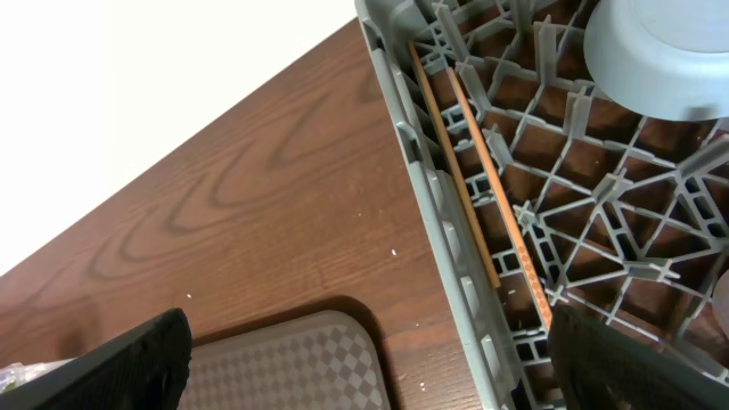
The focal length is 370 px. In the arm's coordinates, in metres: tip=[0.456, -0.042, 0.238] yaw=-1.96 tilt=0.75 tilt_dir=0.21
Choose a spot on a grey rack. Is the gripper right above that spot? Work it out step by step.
Grey rack: at (505, 342)
Where the gripper would land: (489, 293)
Offset right in the image ~ 0.008 m
Offset up in the image ~ -0.035 m
Image right, in the arm's axes = (cos(yaw), sin(yaw)) = (cos(-1.96), sin(-1.96)) = (-0.379, -0.925)
Image up, in the arm's axes = (-sin(yaw), cos(yaw)) = (0.925, -0.379)
Move = offset right * image right + offset up * image up = 0.008 * (-0.379, -0.925) + (-0.035) * (0.925, -0.379) = (-0.035, 0.006) m
Target = tip + move = (0.456, -0.042) + (-0.035, 0.006) = (0.421, -0.036) m
Length of the move = sqrt((-0.035)**2 + 0.006**2) = 0.036 m
Lined up (within 0.02 m)? 0.036 >= 0.02, so no
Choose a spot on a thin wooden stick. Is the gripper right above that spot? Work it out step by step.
Thin wooden stick: at (486, 261)
Where the gripper would land: (489, 293)
Offset right in the image ~ -0.004 m
Offset up in the image ~ 0.024 m
Image right, in the arm's axes = (cos(yaw), sin(yaw)) = (cos(-1.96), sin(-1.96)) = (-0.379, -0.925)
Image up, in the arm's axes = (-sin(yaw), cos(yaw)) = (0.925, -0.379)
Move = offset right * image right + offset up * image up = -0.004 * (-0.379, -0.925) + 0.024 * (0.925, -0.379) = (0.024, -0.005) m
Target = tip + move = (0.456, -0.042) + (0.024, -0.005) = (0.480, -0.047) m
Length of the move = sqrt(0.024**2 + (-0.005)**2) = 0.025 m
Lined up (within 0.02 m)? 0.025 >= 0.02, so no
